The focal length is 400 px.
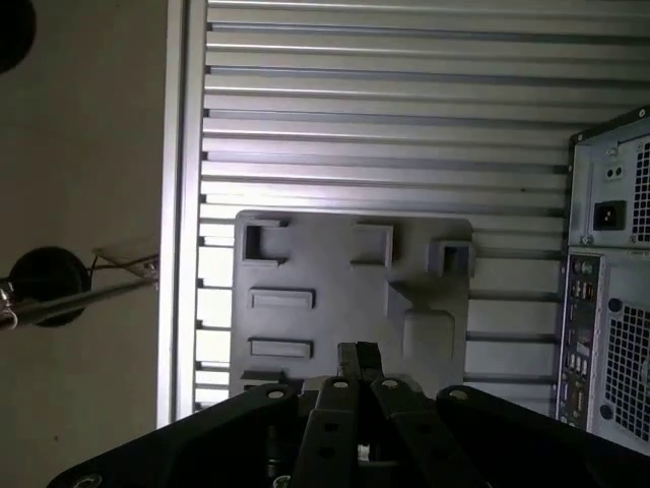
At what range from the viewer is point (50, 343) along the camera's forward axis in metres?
1.174

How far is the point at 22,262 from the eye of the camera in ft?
3.813

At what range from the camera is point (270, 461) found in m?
0.106

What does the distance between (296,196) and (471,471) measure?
12.55 inches

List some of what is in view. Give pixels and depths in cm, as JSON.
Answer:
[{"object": "ribbed aluminium table", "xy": [406, 101], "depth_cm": 36.6}]

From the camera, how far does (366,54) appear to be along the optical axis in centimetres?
36.5

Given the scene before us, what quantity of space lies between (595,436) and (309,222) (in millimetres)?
297

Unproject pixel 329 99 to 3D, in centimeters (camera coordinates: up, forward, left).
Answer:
(13.7, 36.8, -0.4)

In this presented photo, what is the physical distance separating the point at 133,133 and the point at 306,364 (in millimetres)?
1039

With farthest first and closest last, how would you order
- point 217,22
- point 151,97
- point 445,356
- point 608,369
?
point 151,97, point 217,22, point 608,369, point 445,356

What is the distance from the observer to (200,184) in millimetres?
378

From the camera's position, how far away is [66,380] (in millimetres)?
1177

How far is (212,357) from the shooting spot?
1.248ft

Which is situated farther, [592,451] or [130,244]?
[130,244]

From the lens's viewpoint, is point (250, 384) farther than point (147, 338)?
No

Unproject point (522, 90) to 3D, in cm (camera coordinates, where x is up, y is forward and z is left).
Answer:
(14.3, 36.2, -17.9)

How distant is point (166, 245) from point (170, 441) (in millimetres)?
317

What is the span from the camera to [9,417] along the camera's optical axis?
1.189 m
